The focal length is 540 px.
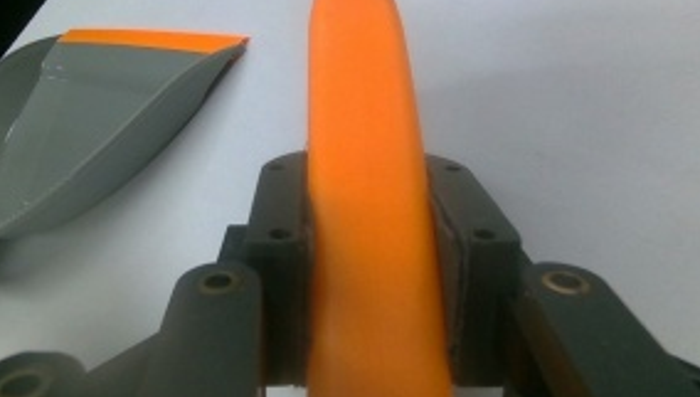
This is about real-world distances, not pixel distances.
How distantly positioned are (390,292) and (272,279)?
1.8 centimetres

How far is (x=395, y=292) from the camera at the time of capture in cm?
8.1

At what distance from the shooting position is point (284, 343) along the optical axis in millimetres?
79

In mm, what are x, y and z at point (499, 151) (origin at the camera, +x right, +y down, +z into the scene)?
(44, -14, 161)

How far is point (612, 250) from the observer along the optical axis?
5.30 inches

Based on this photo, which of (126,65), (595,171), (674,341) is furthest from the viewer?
(126,65)

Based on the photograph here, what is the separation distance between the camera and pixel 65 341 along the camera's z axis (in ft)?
0.67

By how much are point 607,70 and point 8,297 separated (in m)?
0.26

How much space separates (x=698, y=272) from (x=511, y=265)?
0.07 meters

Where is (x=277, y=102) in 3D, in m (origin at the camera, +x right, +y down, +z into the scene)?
(-0.030, -0.040, 0.218)

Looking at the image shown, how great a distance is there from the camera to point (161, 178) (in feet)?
0.75

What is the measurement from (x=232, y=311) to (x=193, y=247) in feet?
0.47

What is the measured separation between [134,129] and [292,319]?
16.6cm

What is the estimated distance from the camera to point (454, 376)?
8.1 cm

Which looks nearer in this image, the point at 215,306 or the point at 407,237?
the point at 215,306

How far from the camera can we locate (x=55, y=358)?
60mm

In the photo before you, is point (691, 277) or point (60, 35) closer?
point (691, 277)

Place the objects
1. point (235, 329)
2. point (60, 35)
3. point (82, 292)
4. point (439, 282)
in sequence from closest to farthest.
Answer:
point (235, 329)
point (439, 282)
point (82, 292)
point (60, 35)

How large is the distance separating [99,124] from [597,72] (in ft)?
0.76

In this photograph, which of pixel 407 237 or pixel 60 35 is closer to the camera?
pixel 407 237

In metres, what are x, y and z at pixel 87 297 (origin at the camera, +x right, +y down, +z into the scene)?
(-0.106, 0.040, 0.212)

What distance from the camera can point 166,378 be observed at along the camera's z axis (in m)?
0.05

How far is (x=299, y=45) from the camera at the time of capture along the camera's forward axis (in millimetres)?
230
